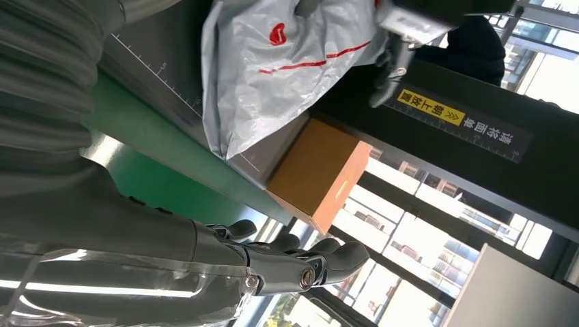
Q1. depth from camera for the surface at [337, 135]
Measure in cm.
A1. About 50.3 cm.

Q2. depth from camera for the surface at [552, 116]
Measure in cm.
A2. About 38.3 cm.

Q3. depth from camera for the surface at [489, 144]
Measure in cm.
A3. About 39.7 cm.

